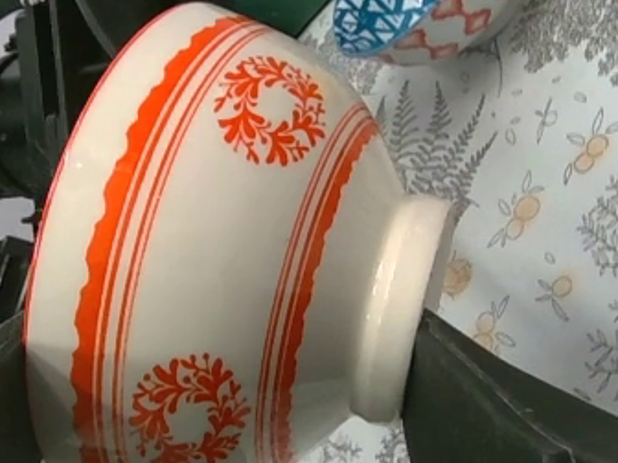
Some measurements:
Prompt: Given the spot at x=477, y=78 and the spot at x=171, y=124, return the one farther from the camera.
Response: spot at x=477, y=78

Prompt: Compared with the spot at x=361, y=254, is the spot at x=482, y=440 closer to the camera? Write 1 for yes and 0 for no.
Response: 1

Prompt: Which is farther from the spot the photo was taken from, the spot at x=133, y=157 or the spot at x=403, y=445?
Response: spot at x=403, y=445

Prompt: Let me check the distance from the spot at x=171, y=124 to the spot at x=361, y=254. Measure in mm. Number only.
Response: 41

